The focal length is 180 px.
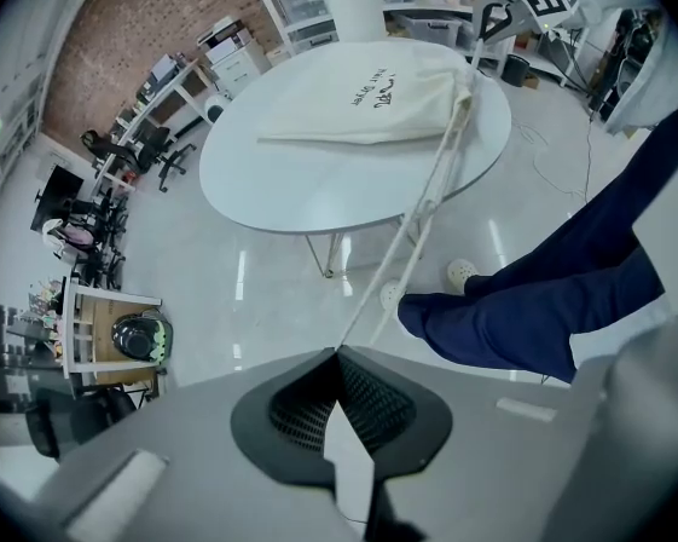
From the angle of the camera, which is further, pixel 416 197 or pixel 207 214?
pixel 207 214

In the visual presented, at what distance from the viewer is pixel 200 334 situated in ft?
3.14

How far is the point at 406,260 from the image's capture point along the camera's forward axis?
30.56 inches

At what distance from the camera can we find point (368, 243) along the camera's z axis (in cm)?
82.1

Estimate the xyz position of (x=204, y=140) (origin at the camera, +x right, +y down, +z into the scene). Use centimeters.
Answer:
(-156.2, -150.0, 153.3)

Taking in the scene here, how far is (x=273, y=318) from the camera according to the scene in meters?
0.86

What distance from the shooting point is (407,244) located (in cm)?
78.8

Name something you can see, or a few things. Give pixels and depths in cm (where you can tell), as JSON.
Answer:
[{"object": "cream bag", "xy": [366, 107], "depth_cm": 14.9}, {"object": "round white worktop", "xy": [305, 186], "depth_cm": 15.7}, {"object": "pale drawstring", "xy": [427, 217]}, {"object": "dark-trousered leg", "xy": [548, 295]}]

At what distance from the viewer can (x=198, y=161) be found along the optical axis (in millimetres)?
1433

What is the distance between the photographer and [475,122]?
128 millimetres

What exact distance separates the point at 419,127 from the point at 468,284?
0.68m

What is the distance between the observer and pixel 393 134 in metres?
0.13

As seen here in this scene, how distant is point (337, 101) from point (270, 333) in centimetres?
91.7

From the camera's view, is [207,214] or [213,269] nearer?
[213,269]

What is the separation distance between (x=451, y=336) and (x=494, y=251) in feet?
1.95

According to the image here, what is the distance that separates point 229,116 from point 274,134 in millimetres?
182

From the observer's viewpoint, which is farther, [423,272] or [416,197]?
[423,272]

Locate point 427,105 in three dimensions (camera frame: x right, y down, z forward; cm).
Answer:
(7.6, -13.9, 11.2)
